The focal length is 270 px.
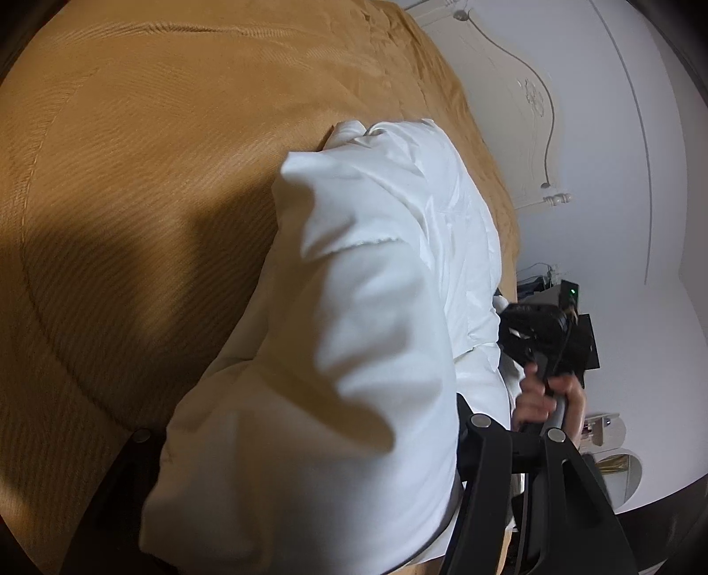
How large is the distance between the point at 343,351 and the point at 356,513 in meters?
0.039

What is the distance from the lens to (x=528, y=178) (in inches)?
50.84

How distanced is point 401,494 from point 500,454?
3.1 cm

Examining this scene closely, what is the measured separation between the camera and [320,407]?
2.40 inches

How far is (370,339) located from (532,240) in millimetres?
2018

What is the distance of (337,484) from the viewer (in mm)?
48

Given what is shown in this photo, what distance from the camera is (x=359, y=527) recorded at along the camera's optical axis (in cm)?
4.3

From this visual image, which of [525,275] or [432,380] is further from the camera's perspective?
[525,275]

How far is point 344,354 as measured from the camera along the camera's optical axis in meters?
0.065

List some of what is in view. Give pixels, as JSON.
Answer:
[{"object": "brown bed cover", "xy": [133, 155]}]

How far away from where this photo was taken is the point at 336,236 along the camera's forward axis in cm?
7.9

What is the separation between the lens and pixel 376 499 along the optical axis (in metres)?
0.047

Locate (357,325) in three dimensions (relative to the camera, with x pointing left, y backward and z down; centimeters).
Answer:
(-0.1, -6.9, 0.7)

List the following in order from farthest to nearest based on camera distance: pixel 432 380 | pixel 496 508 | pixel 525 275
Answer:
pixel 525 275 → pixel 432 380 → pixel 496 508

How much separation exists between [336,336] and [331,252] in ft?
0.082

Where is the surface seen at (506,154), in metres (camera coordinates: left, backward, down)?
(-0.887, -1.229, -0.814)

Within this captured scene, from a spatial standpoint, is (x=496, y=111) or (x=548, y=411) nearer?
(x=548, y=411)

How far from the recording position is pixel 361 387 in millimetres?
61
